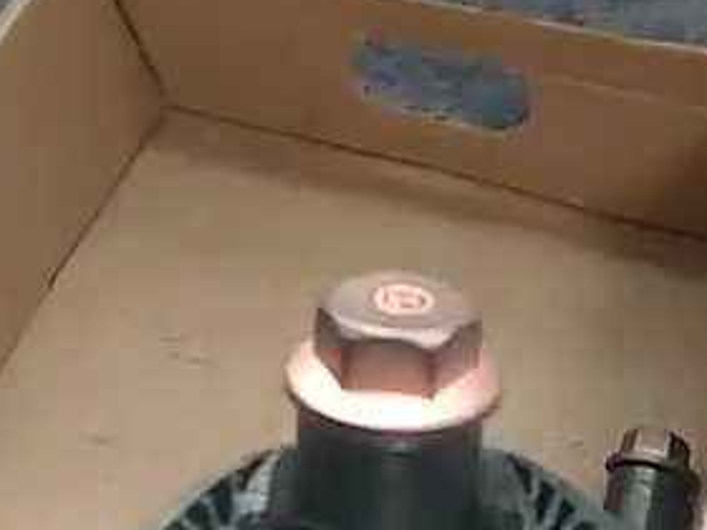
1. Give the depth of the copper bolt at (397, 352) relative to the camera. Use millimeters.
I'd estimate 107 mm.
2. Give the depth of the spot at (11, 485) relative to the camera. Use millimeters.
I'd estimate 298 mm.
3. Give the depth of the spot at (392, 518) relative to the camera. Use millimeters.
I'd estimate 109 mm.
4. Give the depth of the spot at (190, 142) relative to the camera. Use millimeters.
I'd estimate 346 mm.
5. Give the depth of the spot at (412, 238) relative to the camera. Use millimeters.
I'd estimate 314 mm.
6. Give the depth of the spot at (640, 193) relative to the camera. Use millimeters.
I'd estimate 295 mm.
